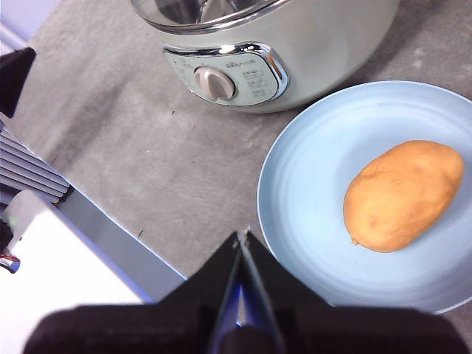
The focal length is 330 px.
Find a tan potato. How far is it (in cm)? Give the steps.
Pixel: (402, 192)
Endpoints: (352, 242), (447, 147)
Size in the image = √((447 - 352)² + (242 - 147)²) = 134 px
Actual size ≈ 9.4 cm
Distance = focal length × actual size / size in the image = 330 × 9.4 / 134 = 23.1 cm
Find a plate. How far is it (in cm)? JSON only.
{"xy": [315, 158], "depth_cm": 32.0}
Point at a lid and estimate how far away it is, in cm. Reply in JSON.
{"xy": [199, 16], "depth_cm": 37.3}
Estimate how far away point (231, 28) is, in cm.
25.0
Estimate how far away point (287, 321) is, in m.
0.064
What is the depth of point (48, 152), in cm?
51.0
